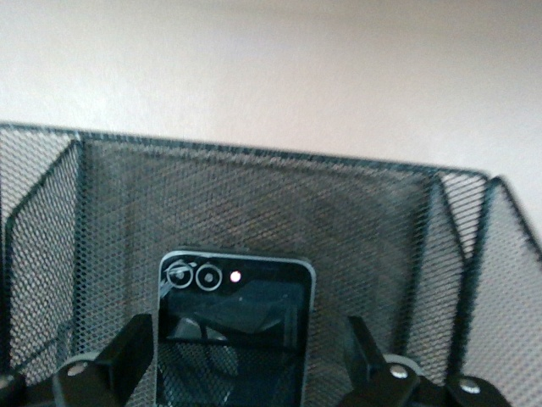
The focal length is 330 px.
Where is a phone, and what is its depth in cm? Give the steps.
Position in the image: (235, 309)
Endpoints: (159, 327), (307, 331)
Apparent size = √((307 − 159)² + (331 − 327)²) = 148 px
Physical size ≈ 6.8 cm
Distance from the camera = focal length × physical size ÷ apparent size = 330 × 6.8 ÷ 148 = 15.2 cm
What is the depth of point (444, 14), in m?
0.211
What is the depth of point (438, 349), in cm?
20.4
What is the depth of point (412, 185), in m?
0.224
